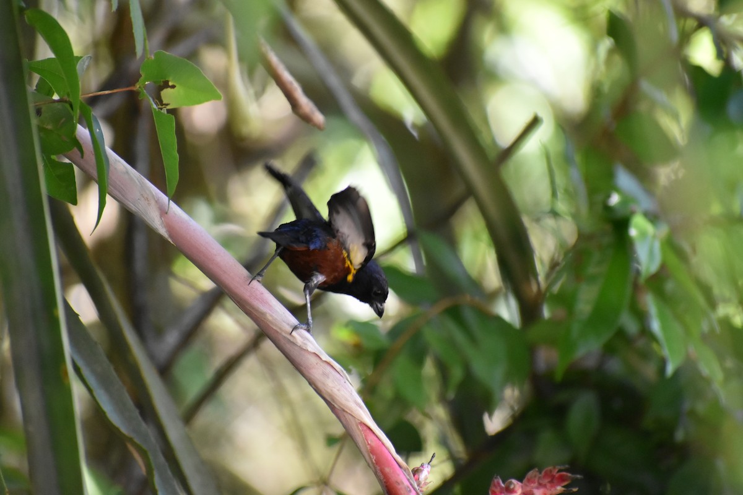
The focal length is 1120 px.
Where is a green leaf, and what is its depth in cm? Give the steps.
Location: (599, 304)
Edge pixels: (560, 376), (626, 235)
Span in pixels = sqrt((626 - 560)^2 + (376 - 235)^2) = 156 px
Actual span ≈ 9.8 cm
Distance from the camera = focal length * actual span / span in pixels = 1120 * 9.8 / 156 = 70.4 cm
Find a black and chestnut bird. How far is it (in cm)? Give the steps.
Location: (329, 246)
Edge pixels: (267, 163), (381, 316)
Span in pixels = sqrt((381 - 267)^2 + (316 - 163)^2) = 191 px
Actual span ≈ 12.0 cm
Distance from the camera = focal length * actual span / span in pixels = 1120 * 12.0 / 191 = 70.4 cm
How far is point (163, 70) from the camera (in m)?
0.532
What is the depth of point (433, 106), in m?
0.786
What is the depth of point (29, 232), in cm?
47.8
